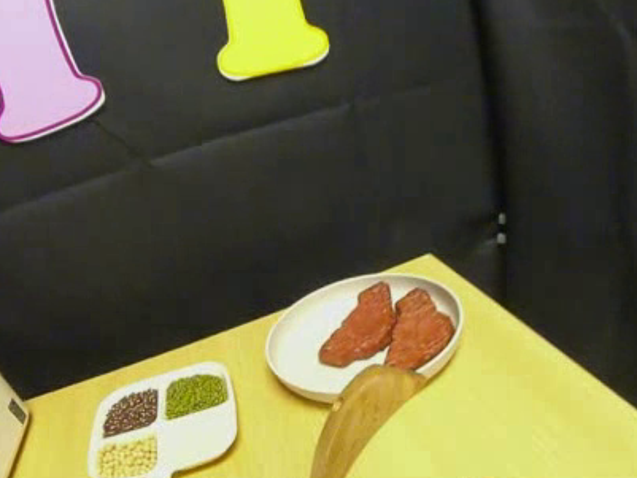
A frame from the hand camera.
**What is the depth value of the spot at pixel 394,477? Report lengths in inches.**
Seen from the camera, the spot at pixel 394,477 lies at a depth of 13.5 in.

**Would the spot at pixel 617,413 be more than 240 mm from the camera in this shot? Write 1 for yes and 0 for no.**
1

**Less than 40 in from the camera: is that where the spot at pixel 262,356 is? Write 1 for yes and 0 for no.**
1

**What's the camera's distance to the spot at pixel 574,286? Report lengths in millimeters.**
The spot at pixel 574,286 lies at roughly 829 mm from the camera.

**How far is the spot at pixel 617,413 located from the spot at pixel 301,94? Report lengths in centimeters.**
The straight-line distance between the spot at pixel 617,413 and the spot at pixel 301,94 is 59.2 cm.

